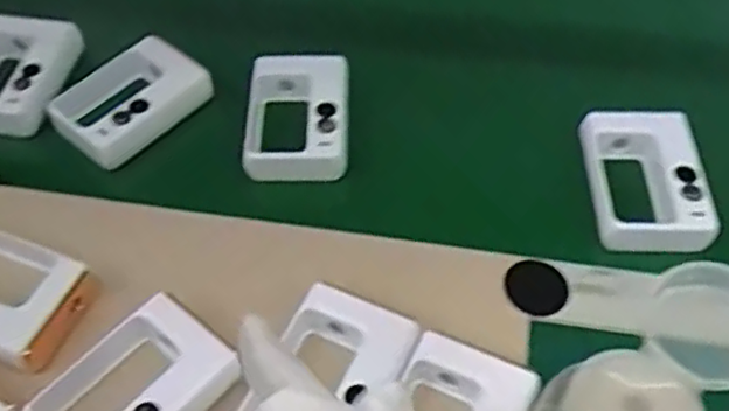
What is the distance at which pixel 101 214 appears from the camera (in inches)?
19.56

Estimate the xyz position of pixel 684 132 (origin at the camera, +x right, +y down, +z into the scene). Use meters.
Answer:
(0.209, -0.048, 0.511)

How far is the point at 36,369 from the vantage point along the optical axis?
435 mm

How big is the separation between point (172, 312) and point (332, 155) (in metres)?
0.149

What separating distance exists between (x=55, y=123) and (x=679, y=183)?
1.379 feet

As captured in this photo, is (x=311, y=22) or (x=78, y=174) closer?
(x=78, y=174)

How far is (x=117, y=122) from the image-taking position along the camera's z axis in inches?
20.71

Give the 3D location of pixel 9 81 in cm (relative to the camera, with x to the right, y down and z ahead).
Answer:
(-25.3, -8.9, 55.7)

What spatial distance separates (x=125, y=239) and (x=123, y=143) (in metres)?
0.086

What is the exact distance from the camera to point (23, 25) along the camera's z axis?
61.2cm

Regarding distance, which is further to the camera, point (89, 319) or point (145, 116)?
point (145, 116)

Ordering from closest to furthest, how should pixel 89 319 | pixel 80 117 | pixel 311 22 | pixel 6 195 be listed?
pixel 89 319, pixel 6 195, pixel 80 117, pixel 311 22

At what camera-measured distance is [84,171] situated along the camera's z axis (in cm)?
53.3

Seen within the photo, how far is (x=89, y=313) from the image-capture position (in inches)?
17.88

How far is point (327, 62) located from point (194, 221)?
15.5 cm

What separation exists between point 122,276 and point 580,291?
27.3 cm

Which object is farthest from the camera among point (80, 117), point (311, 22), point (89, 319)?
point (311, 22)

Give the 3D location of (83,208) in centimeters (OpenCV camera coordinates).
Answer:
(-18.3, 0.2, 50.8)

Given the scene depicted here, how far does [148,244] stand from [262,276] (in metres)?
0.072

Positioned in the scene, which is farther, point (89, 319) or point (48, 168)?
point (48, 168)

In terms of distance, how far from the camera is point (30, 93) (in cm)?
56.0

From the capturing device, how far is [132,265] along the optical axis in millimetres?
473

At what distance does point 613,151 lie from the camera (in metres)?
0.524
